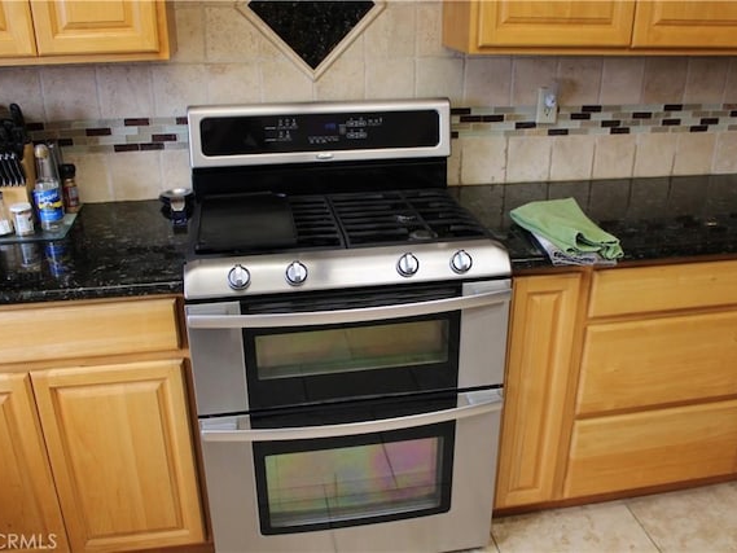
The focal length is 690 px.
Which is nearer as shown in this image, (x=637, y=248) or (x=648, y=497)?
(x=637, y=248)

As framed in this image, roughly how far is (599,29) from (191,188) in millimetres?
1177

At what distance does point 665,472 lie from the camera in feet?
6.41

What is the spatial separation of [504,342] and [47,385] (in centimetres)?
103

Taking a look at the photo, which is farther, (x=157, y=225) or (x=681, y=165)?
(x=681, y=165)

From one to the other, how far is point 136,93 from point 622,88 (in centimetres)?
143

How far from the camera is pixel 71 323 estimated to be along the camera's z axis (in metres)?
1.48

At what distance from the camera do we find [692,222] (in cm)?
182

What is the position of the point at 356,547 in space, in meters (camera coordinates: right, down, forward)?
(-0.03, 0.69, 1.75)

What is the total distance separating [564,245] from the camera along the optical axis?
1578mm

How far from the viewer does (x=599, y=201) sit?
78.9 inches

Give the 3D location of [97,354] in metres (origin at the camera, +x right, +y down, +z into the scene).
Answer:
(-0.60, 0.17, 1.52)

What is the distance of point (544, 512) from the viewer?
6.54 feet

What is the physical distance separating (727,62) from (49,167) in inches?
79.1

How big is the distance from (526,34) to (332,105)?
535 millimetres

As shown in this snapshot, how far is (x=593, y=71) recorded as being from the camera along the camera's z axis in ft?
6.79

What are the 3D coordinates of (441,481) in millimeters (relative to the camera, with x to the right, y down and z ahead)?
(184, 517, 1741)

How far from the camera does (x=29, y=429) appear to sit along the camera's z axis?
156 centimetres

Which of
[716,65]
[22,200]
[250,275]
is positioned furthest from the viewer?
[716,65]

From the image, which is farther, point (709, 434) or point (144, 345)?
point (709, 434)

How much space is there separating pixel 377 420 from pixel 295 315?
13.4 inches

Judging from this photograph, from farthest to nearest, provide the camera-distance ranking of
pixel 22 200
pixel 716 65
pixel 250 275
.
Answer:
pixel 716 65
pixel 22 200
pixel 250 275

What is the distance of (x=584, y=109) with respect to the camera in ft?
6.90
